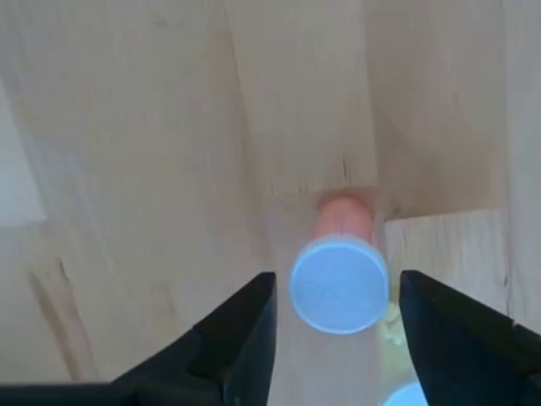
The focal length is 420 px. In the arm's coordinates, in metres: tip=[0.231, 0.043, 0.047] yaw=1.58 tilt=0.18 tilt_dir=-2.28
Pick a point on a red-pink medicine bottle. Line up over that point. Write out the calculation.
Red-pink medicine bottle: pixel (339, 283)
Where the gripper would land: (344, 288)
Gap right in the picture ≈ -0.001 m
Gap up in the picture ≈ 0.003 m
Picture right, in the arm's axes = (cos(yaw), sin(yaw)) = (cos(1.58), sin(1.58)) = (-0.009, 1.000)
Picture up, in the arm's axes = (-sin(yaw), cos(yaw)) = (-1.000, -0.009)
Move = gap right · picture right + gap up · picture up = -0.001 · (-0.009, 1.000) + 0.003 · (-1.000, -0.009) = (-0.003, -0.001) m
Goal = tip + move = (0.231, 0.043) + (-0.003, -0.001) = (0.228, 0.042) m
Length of the move = √((-0.003)² + (-0.001)²) = 0.003 m
Lined up before moving (within 0.02 m)? 0.003 < 0.02, so yes
